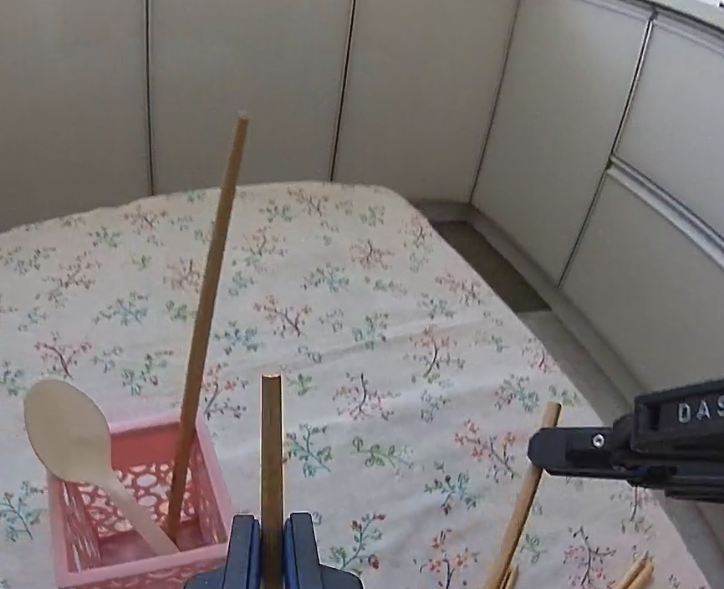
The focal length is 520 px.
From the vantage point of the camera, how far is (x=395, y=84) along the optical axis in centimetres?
110.4

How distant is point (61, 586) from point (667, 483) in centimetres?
27.5

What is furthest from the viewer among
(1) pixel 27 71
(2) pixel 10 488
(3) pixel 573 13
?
(3) pixel 573 13

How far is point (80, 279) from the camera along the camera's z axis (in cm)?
45.9

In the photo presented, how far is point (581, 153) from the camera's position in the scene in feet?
3.280

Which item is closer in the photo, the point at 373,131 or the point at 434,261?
the point at 434,261

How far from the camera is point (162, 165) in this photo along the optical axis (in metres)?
1.006

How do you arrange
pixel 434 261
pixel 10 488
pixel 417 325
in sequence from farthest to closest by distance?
pixel 434 261 → pixel 417 325 → pixel 10 488

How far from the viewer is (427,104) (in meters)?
1.162

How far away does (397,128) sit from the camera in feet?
3.854

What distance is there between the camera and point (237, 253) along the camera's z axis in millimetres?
536

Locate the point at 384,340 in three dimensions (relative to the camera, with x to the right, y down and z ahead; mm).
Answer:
(20, 41, 469)

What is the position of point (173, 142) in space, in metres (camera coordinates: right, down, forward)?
(-0.372, -0.327, 0.987)

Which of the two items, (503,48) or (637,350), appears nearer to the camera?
(637,350)

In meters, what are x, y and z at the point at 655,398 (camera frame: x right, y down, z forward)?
(0.101, 0.030, 0.154)

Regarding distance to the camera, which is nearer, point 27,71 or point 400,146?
point 27,71

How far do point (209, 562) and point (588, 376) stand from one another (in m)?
1.018

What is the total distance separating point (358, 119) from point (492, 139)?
369 millimetres

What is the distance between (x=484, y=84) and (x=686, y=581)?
1.137m

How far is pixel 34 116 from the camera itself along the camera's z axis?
824mm

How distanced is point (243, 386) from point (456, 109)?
1.021 meters

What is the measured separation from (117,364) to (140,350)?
0.024m

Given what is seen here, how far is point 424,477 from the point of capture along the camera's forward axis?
1.152ft
